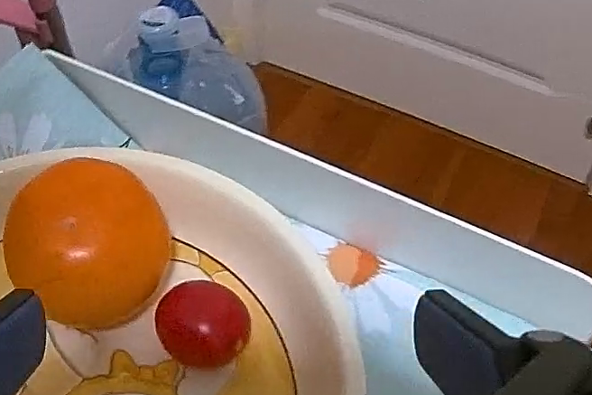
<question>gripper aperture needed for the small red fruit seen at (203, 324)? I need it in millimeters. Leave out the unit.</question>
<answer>33</answer>
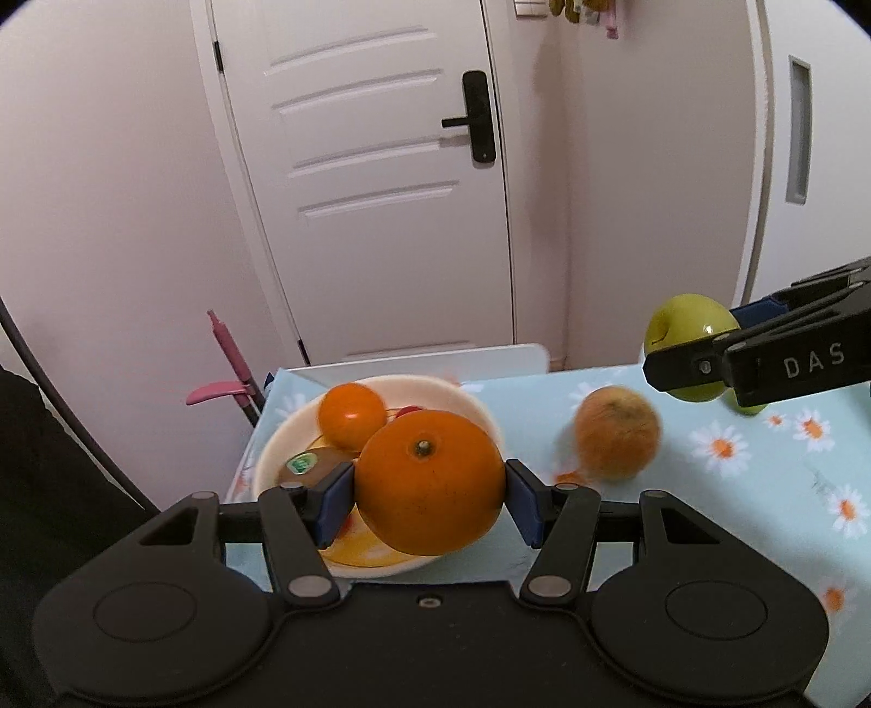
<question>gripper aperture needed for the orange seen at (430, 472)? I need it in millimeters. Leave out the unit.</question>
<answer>51</answer>
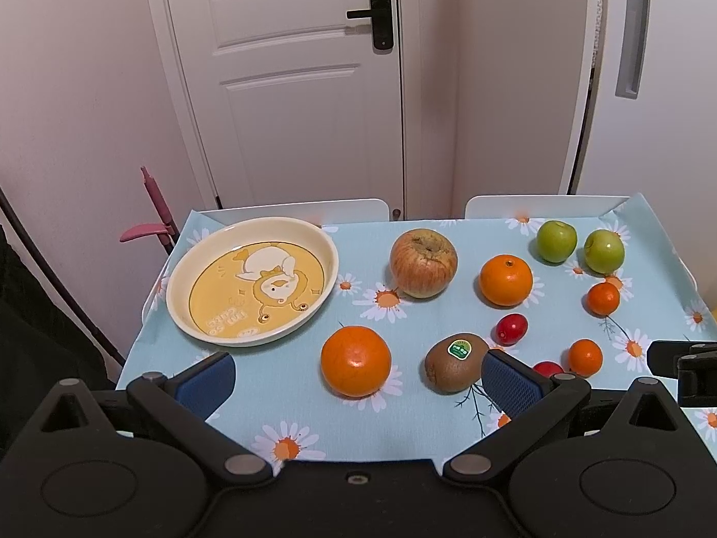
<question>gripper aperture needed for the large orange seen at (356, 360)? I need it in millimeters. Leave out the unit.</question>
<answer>59</answer>
